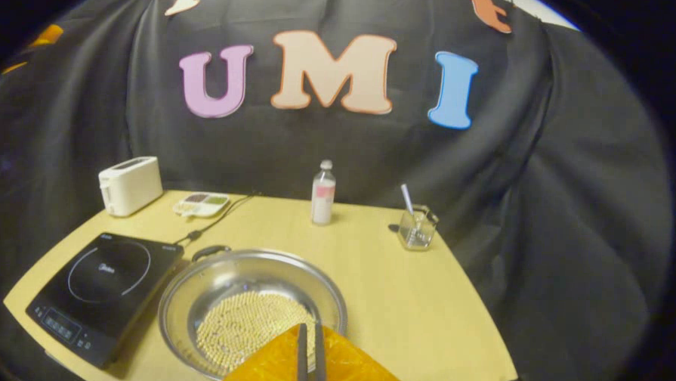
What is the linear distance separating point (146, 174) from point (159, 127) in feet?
0.78

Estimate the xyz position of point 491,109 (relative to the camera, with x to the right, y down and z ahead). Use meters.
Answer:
(0.553, -0.352, 0.701)

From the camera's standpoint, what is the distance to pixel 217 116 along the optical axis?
733 mm

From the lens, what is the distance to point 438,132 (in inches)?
29.74

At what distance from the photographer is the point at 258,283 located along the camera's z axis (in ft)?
1.26

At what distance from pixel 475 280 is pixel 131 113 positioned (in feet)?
5.54

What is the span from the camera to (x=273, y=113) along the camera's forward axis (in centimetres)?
74.1

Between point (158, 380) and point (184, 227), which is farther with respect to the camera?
point (184, 227)

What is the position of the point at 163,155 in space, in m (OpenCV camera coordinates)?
(-0.682, -0.192, 0.778)

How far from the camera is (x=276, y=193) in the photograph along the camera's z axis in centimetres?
85.7

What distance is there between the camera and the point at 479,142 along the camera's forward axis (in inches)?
29.74

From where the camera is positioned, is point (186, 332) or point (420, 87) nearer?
point (186, 332)

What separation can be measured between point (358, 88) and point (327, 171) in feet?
1.05

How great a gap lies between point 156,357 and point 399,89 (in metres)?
0.94

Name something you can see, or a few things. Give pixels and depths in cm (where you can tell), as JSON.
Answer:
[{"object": "bottle", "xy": [323, 193], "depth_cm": 65.9}, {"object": "desk", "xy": [402, 304], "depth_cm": 40.1}, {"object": "pot", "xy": [254, 311], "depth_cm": 33.1}, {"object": "small tray", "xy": [200, 205], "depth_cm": 67.8}, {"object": "glass", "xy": [418, 227]}, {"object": "cooktop", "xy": [104, 293]}]

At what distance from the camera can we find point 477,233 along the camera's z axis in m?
0.90

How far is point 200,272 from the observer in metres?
0.34

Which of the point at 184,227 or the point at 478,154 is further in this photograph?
the point at 478,154
